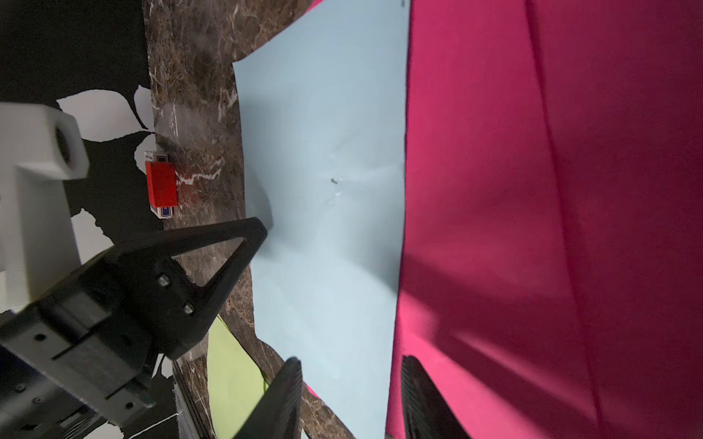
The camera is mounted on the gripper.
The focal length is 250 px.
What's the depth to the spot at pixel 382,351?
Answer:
~12.2 centimeters
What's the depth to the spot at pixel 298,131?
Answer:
~14.7 centimeters
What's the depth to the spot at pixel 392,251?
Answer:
~11.1 centimeters
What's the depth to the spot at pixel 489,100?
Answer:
~7.9 centimeters
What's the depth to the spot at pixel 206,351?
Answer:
~34.7 centimeters
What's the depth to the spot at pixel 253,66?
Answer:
~17.3 centimeters
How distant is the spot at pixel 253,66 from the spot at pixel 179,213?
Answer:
~26.9 centimeters
